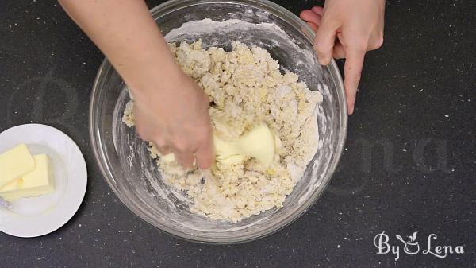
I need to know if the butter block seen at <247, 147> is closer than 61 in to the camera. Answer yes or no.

Yes

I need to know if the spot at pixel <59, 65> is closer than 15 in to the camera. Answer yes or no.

No

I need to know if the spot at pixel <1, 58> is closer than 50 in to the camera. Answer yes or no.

Yes

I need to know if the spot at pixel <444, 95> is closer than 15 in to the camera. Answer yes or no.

No

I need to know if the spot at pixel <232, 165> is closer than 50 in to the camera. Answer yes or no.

Yes

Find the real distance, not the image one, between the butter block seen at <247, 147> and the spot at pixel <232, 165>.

33 mm

